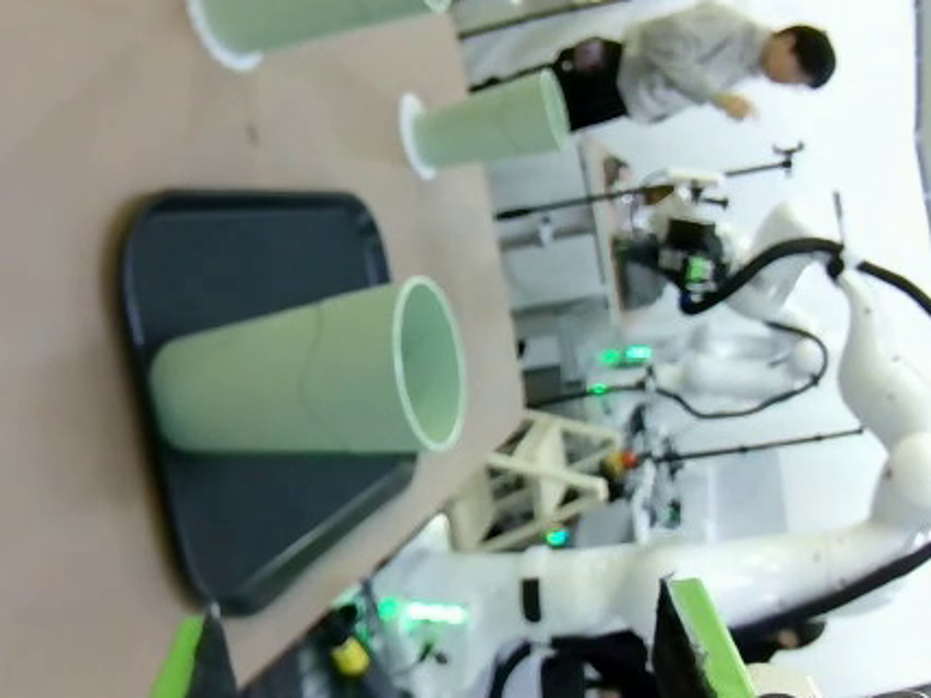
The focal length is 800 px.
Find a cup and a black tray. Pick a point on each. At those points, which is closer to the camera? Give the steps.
Cup: at (360, 369), depth ≈ 36.2 cm
Black tray: at (210, 260), depth ≈ 50.3 cm
Comparison: 36.2 < 50.3
Closer to the camera: cup
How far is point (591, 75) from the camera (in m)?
2.236
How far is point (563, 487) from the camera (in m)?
2.001
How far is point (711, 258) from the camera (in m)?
0.970
